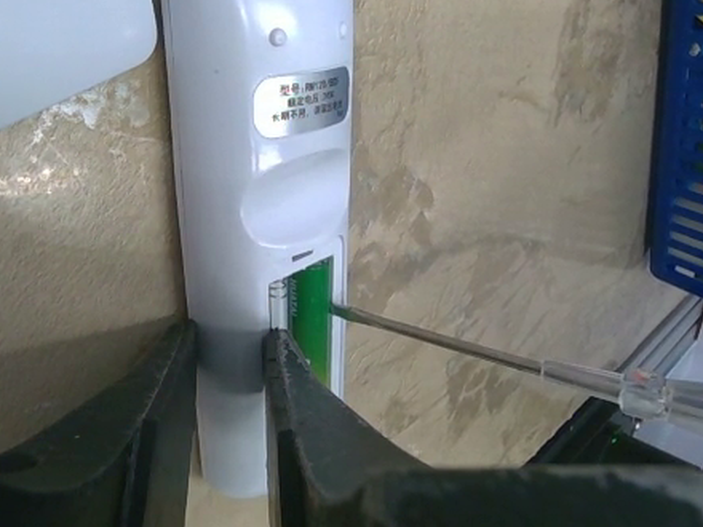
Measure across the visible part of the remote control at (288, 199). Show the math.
Real size ≈ 4.0 cm
Edge pixels: (178, 207), (349, 195)
Apparent size = sqrt((349 - 178)^2 + (207 - 195)^2) = 171 px
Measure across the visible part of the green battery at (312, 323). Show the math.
Real size ≈ 1.1 cm
Edge pixels: (289, 323), (329, 323)
Apparent size = 329 - 289 = 40 px
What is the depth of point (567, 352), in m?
0.375
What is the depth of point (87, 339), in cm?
13.3
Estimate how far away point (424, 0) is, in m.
0.180
